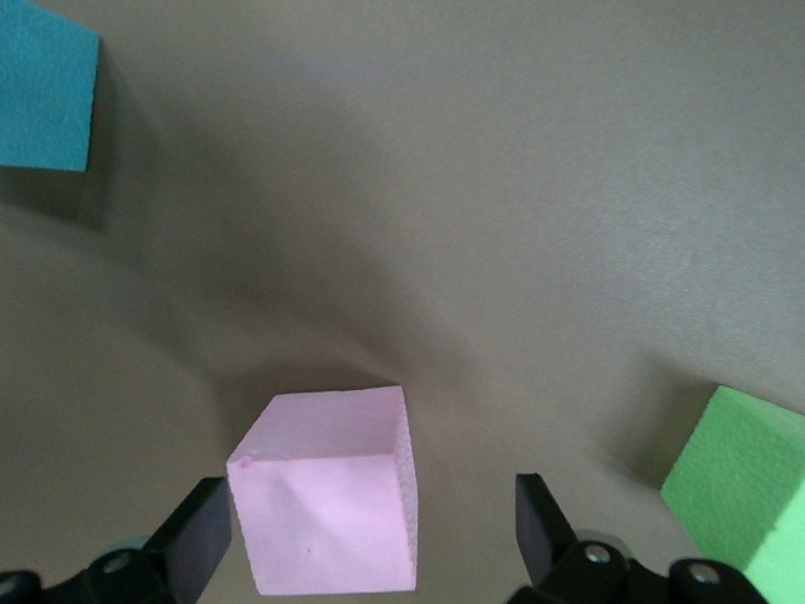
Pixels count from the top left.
Input: Suppose the pink cube at pixel 331,491 and the green cube at pixel 741,491 swapped positions. From the camera's view, which side of the pink cube at pixel 331,491 would the green cube at pixel 741,491 sit on, right or left?
(a) right
(b) left
Output: b
Input: Passing an item from the spot of the green cube at pixel 741,491 to the spot of the pink cube at pixel 331,491, which image direction does it move: right or left?
(a) left
(b) right
Output: a
